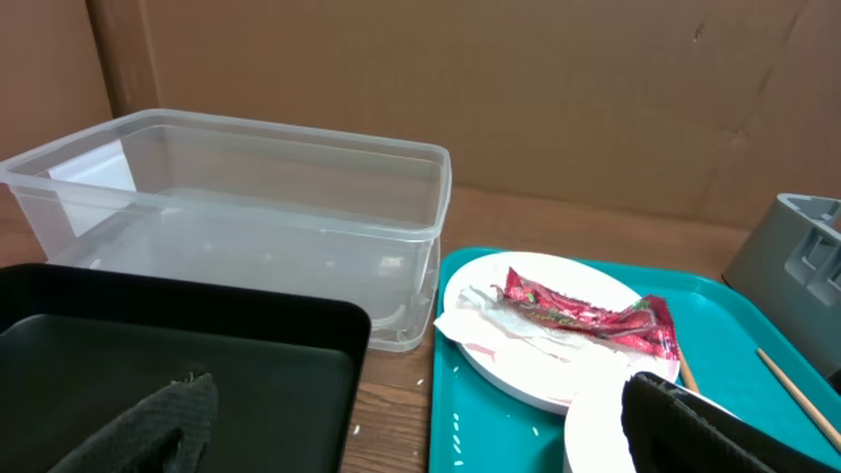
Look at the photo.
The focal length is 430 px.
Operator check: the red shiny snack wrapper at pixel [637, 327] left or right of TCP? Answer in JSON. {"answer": "right"}
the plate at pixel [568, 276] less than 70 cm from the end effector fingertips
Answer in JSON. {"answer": true}
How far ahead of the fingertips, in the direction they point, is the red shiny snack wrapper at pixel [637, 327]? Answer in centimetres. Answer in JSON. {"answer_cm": 17.5}
